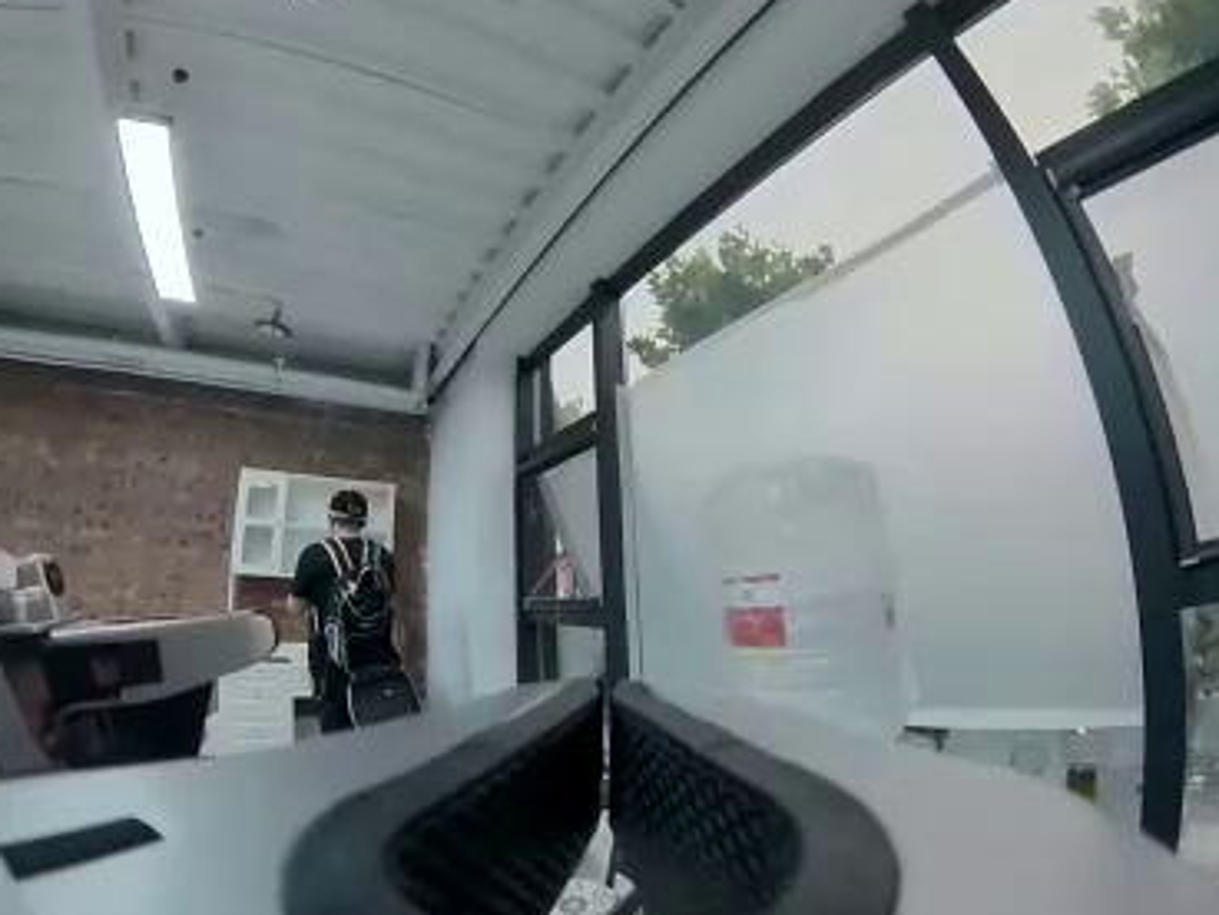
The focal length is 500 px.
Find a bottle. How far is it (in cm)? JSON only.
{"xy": [813, 591], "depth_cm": 59.7}
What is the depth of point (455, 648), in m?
2.64
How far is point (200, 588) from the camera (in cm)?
246.4
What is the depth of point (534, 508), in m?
2.69
